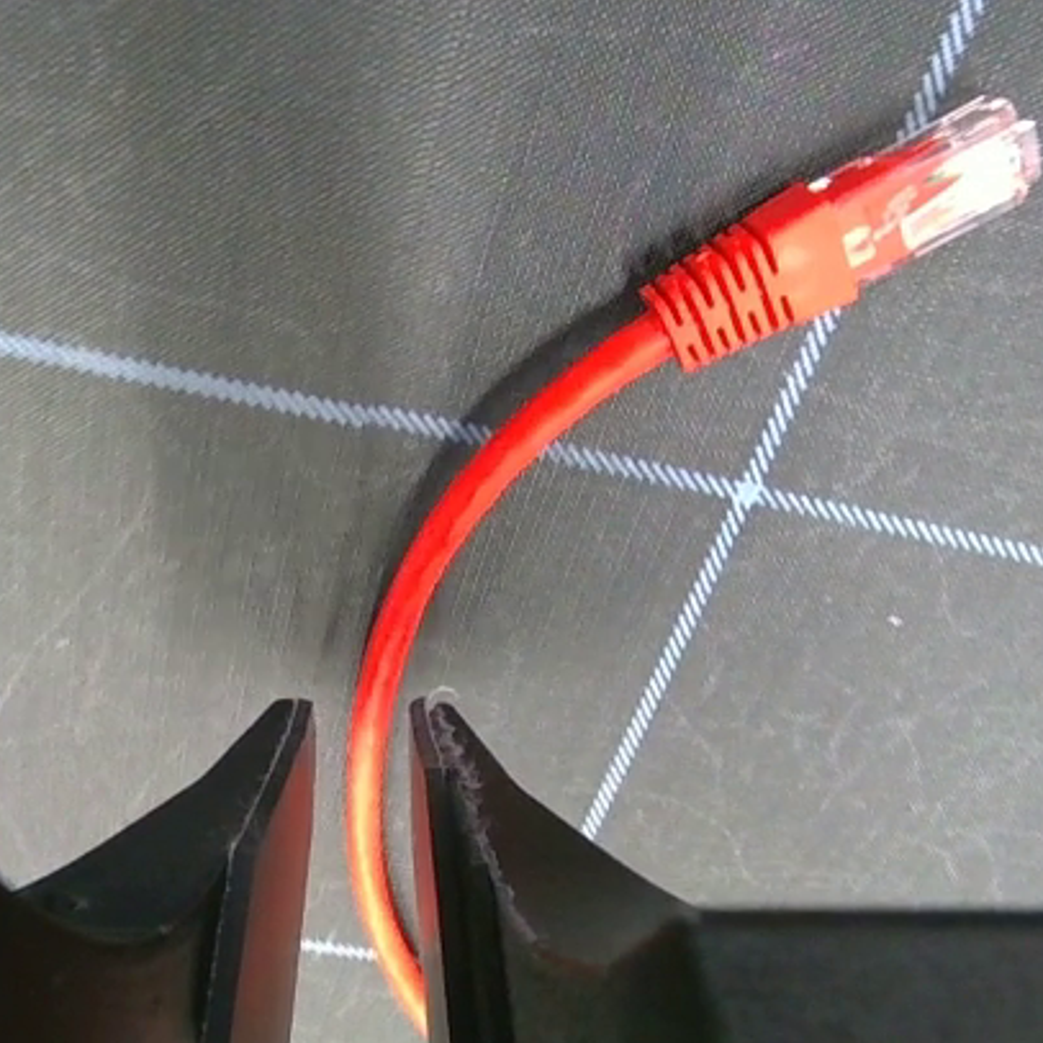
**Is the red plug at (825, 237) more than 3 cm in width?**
nope

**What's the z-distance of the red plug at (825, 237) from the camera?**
~11 cm

